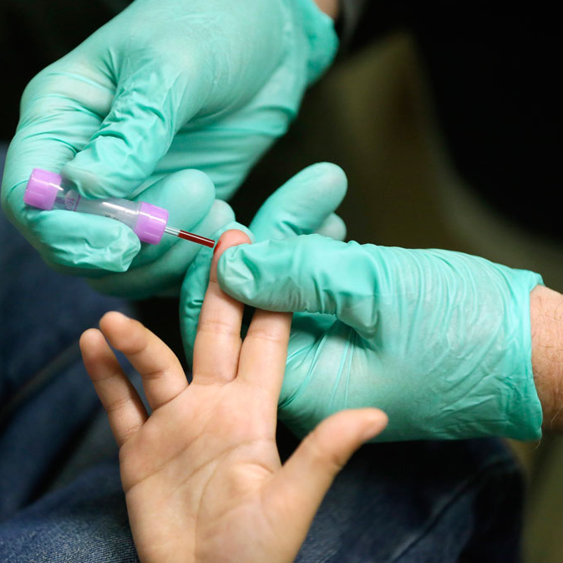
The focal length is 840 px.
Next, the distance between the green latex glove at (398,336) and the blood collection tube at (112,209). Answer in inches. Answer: approx. 4.6 inches
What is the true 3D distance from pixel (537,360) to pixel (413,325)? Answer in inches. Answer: approx. 2.0 inches
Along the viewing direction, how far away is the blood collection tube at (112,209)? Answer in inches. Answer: approx. 12.6 inches
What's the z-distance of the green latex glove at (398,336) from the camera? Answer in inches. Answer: approx. 12.2 inches
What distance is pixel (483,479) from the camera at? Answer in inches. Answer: approx. 14.4 inches
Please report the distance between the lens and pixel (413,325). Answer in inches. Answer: approx. 12.2 inches
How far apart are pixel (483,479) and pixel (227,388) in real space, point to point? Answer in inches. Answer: approx. 5.4 inches
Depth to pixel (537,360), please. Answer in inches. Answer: approx. 12.5 inches
